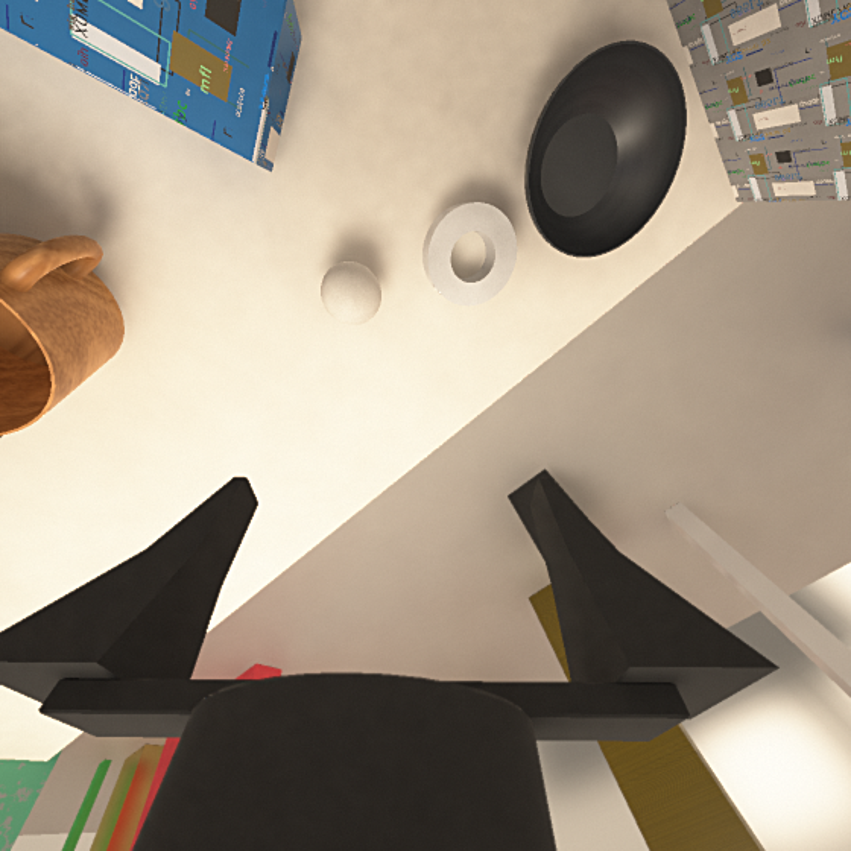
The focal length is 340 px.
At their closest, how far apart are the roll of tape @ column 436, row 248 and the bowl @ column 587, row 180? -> 0.5 in
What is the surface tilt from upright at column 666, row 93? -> 24 deg
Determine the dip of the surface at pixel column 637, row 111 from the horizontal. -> 44 deg
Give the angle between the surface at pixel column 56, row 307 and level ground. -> 86 deg
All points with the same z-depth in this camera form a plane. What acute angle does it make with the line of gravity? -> 56 deg
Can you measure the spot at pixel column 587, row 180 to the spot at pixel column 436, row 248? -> 4.6 in
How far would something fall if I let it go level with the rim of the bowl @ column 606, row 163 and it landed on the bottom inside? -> 1.1 in
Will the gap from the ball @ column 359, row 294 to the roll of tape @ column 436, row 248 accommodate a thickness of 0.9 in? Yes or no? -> Yes
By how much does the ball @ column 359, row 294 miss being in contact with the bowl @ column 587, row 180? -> 4.1 in
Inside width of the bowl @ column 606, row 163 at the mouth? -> 4.0 in
